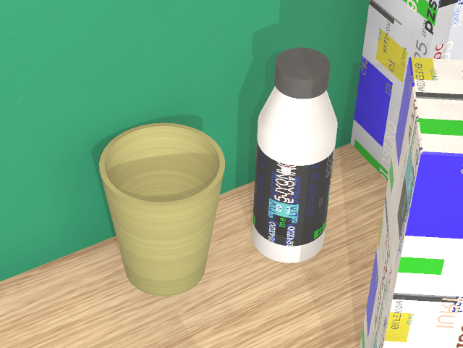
**Question:** Camera-to-bottle seen at x=294, y=159 range? Measure in centimeters. Answer in a sentence.
**Answer:** From the viewpoint of this photo, the bottle seen at x=294, y=159 is 57.2 centimetres away.

**Question:** What depth would a depth sensor at the camera report for the cup seen at x=168, y=228? Measure in centimeters. Answer in a sentence.
**Answer:** The range from the camera to the cup seen at x=168, y=228 is 55.8 centimetres.

**Question:** please estimate depth for the spot at x=307, y=22
Measure in centimeters. Answer in a sentence.
**Answer:** From the viewpoint of this photo, the spot at x=307, y=22 is 62.0 centimetres away.

**Question:** Which is nearer to the camera, would you say: the spot at x=314, y=85 or the spot at x=430, y=252? Answer in a sentence.
**Answer:** Out of the spot at x=314, y=85 and the spot at x=430, y=252, closest to the camera is the spot at x=430, y=252.

**Question:** farther from camera: the spot at x=244, y=158 than the spot at x=412, y=336? Return a boolean.
**Answer:** true

**Question:** Judging from the image, how far is the cup seen at x=168, y=228 from the spot at x=367, y=89? Measure in centimeters. Answer in a sentence.
**Answer:** Measured in 3D, the distance from the cup seen at x=168, y=228 to the spot at x=367, y=89 is 18.9 centimetres.

